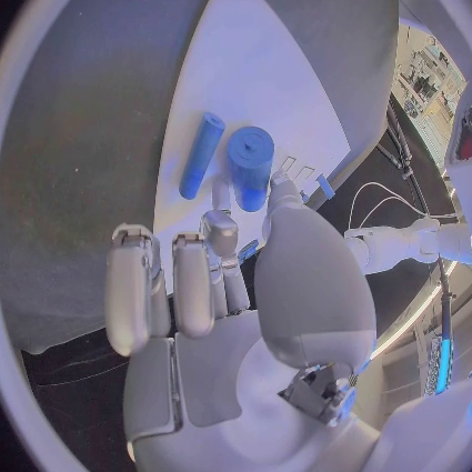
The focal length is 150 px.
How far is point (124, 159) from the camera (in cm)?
6.6
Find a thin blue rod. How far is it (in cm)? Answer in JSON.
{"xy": [201, 154], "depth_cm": 8.1}
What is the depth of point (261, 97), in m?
0.087
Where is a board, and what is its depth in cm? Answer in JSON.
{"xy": [269, 59], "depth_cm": 6.9}
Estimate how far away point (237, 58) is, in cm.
6.0
